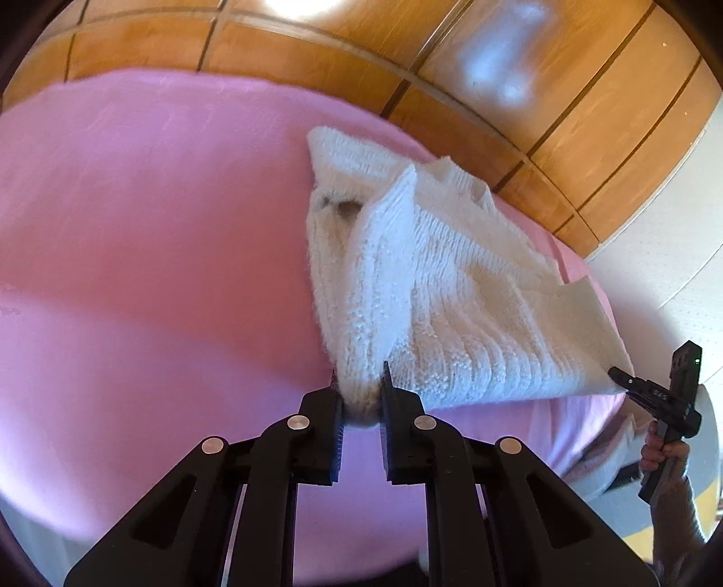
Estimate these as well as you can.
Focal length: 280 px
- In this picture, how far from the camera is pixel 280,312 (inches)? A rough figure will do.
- ~7 in.
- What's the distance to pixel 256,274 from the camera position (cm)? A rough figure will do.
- ~17 cm.
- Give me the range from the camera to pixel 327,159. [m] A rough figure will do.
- ~0.25 m.
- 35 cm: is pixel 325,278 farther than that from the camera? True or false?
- False.
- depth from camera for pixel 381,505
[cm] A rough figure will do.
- ~13 cm.
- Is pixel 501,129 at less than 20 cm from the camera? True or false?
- False.
